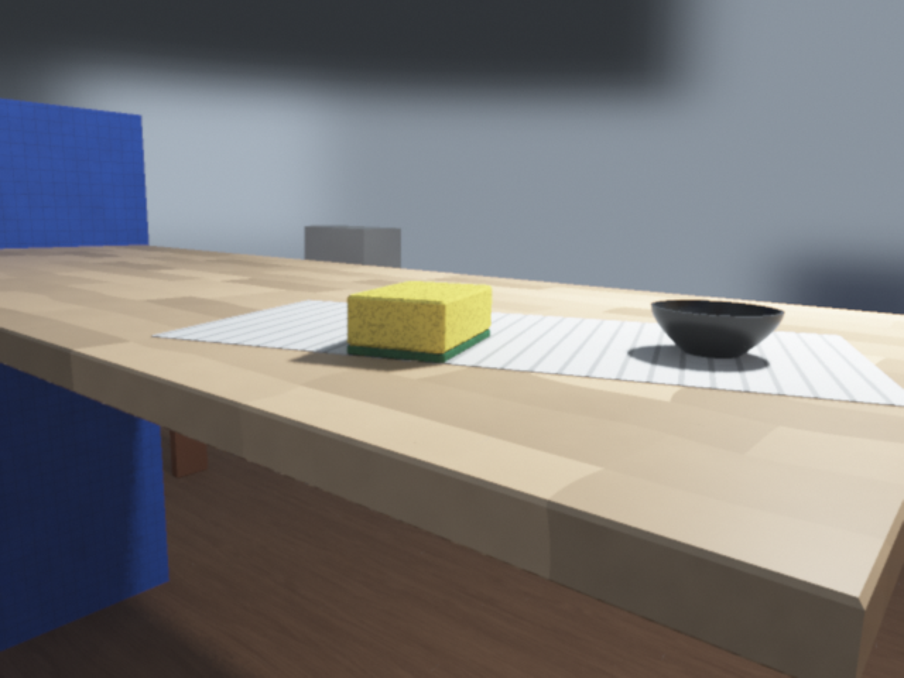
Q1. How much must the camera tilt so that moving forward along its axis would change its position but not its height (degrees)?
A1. around 11°

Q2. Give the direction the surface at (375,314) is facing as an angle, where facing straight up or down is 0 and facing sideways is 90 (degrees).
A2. around 90°

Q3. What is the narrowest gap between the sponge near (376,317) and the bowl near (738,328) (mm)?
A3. around 113 millimetres

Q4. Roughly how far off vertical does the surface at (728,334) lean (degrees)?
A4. around 34°

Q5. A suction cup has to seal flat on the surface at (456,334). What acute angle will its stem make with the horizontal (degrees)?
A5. around 1°

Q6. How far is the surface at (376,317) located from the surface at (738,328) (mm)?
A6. around 225 millimetres

